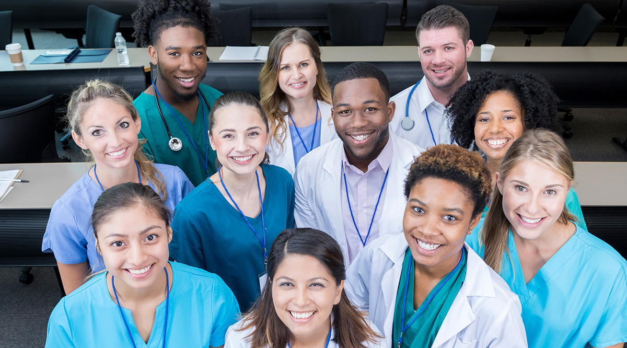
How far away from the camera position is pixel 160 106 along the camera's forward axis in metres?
2.46

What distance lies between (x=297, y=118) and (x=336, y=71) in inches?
65.7

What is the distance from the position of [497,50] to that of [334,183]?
9.73 ft

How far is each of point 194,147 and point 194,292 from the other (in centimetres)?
100

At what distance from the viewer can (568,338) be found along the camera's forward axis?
1740mm

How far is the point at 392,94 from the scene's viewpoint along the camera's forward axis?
13.8 ft

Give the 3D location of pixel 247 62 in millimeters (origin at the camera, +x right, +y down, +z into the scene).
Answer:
(-568, -967, 4105)

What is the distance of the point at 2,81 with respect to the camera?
4.16 m

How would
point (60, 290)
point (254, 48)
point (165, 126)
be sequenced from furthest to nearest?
point (254, 48) > point (60, 290) > point (165, 126)

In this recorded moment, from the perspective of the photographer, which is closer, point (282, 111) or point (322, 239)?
point (322, 239)

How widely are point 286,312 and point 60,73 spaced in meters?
3.62

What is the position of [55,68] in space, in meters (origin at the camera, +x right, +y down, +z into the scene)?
(-2.27, -0.92, 4.16)

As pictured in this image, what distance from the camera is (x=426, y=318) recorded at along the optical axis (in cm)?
171

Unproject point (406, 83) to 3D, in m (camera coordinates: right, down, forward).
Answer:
(0.82, -0.79, 4.17)

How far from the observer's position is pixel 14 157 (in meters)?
3.19

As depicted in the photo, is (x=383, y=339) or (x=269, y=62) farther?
(x=269, y=62)

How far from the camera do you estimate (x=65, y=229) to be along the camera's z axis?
6.31ft

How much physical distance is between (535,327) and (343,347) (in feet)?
2.38

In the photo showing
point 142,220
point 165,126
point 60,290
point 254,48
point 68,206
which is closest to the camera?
point 142,220

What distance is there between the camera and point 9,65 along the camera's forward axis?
426 cm

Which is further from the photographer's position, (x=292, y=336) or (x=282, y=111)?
(x=282, y=111)

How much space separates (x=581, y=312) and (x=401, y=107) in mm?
1452

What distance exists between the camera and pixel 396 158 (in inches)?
87.0
